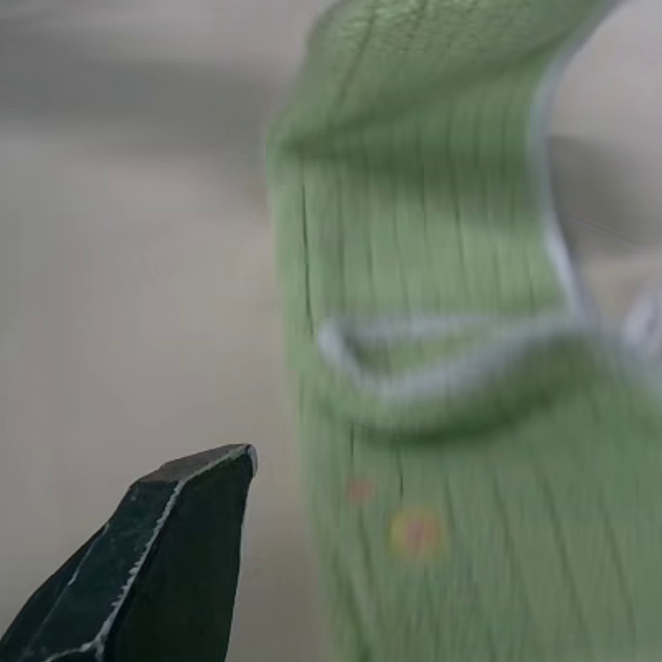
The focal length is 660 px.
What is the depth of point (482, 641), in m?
0.19
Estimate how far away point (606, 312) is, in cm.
24.6
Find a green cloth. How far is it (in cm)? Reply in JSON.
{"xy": [514, 570], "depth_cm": 19.6}
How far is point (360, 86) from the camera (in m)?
0.25
